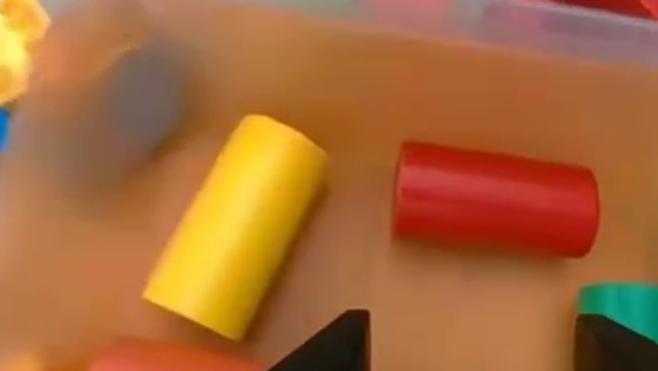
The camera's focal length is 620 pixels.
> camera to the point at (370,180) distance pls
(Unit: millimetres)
About 208 millimetres from the camera.
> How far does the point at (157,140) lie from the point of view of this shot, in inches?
It's roughly 8.1 inches from the lens.
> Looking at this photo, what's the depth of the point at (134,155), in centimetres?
19.8 centimetres or so.
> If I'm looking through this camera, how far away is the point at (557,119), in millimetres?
Its depth is about 173 millimetres.
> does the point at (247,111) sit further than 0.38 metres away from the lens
No.
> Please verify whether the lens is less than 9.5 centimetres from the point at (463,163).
No.
